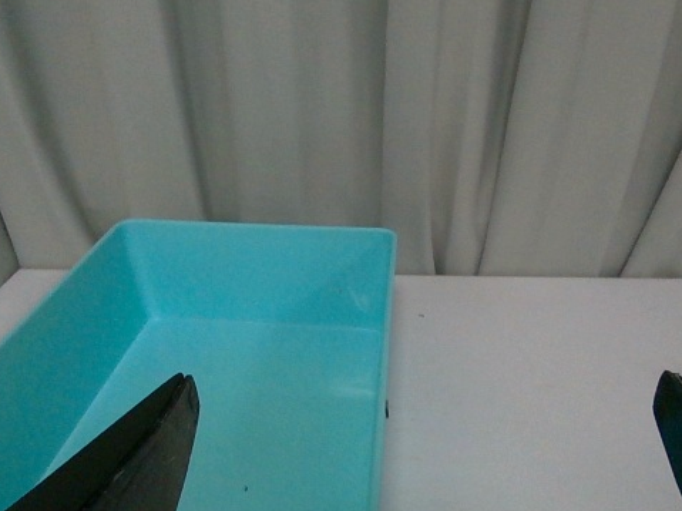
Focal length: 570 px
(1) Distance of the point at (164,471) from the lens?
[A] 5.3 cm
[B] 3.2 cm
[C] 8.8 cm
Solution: C
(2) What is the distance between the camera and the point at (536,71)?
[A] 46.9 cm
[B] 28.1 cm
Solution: A
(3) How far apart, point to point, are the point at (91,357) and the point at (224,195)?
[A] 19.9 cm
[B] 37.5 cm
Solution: A
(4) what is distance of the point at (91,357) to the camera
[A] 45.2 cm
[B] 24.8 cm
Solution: A
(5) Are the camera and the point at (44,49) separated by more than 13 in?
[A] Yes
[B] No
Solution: A
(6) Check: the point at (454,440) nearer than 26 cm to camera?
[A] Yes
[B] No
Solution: B
